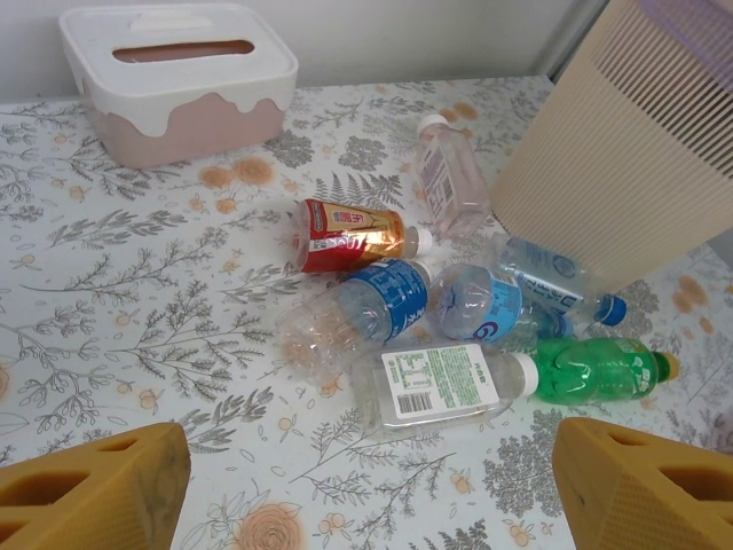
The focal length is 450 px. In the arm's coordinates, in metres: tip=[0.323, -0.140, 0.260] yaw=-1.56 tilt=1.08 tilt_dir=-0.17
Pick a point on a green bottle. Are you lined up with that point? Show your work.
Green bottle: pixel (597, 369)
Where the gripper would land if lowered straight down: (253, 542)
Gap right in the picture ≈ 0.278 m
Gap up in the picture ≈ 0.132 m
Picture right, in the arm's axes = (cos(yaw), sin(yaw)) = (cos(-1.56), sin(-1.56)) = (0.011, -1.000)
Picture up, in the arm's axes = (-sin(yaw), cos(yaw)) = (1.000, 0.011)
Move = gap right × picture right + gap up × picture up = 0.278 × (0.011, -1.000) + 0.132 × (1.000, 0.011) = (0.135, -0.277) m
New position = tip + move = (0.323, -0.140) + (0.135, -0.277) = (0.458, -0.417) m
Distance to move = √(0.135² + (-0.277)²) = 0.308 m
Lined up (within 0.02 m)? 0.308 ≥ 0.02, so no
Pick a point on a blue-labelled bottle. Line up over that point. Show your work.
Blue-labelled bottle: pixel (357, 315)
Where the gripper would land if lowered straight down: (253, 542)
Gap right in the picture ≈ 0.058 m
Gap up in the picture ≈ 0.152 m
Picture right, in the arm's axes = (cos(yaw), sin(yaw)) = (cos(-1.56), sin(-1.56)) = (0.011, -1.000)
Picture up, in the arm's axes = (-sin(yaw), cos(yaw)) = (1.000, 0.011)
Move = gap right × picture right + gap up × picture up = 0.058 × (0.011, -1.000) + 0.152 × (1.000, 0.011) = (0.153, -0.056) m
New position = tip + move = (0.323, -0.140) + (0.153, -0.056) = (0.476, -0.196) m
Distance to move = √(0.153² + (-0.056)²) = 0.163 m
Lined up to begin with (within 0.02 m)? 0.163 ≥ 0.02, so no
